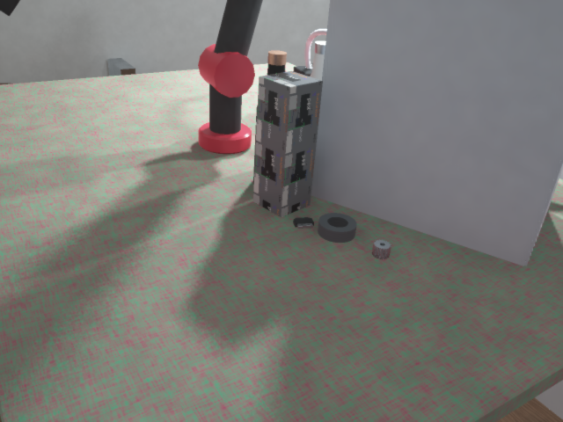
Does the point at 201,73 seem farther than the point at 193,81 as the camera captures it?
No

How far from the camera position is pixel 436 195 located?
0.79 meters

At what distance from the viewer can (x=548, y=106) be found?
662 mm

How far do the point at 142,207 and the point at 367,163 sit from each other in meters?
0.37

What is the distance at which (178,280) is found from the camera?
0.67 m

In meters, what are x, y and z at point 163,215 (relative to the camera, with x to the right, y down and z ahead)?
(-0.185, 0.008, 0.818)

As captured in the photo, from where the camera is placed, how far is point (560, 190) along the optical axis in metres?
1.00

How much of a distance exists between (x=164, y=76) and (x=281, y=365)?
118.4cm

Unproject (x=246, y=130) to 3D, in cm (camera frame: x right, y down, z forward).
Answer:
(-7.2, -16.6, 107.9)

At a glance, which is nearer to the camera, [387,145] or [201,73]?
[387,145]

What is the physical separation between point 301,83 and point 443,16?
210 millimetres

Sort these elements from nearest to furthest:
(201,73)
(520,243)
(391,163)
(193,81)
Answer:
(520,243) < (391,163) < (201,73) < (193,81)

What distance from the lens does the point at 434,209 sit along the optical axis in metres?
0.80

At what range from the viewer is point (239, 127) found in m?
1.07

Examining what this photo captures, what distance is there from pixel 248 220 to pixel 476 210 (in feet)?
1.12

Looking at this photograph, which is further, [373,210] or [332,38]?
[373,210]

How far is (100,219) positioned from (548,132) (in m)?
0.64

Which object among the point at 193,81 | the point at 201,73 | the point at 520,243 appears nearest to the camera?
the point at 520,243

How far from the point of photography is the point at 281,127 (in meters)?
0.77

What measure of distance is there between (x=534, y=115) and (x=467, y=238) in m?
0.21

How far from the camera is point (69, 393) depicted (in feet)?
1.66

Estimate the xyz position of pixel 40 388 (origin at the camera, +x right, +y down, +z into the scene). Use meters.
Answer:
(-0.235, 0.173, 0.509)

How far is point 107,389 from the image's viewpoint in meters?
0.51
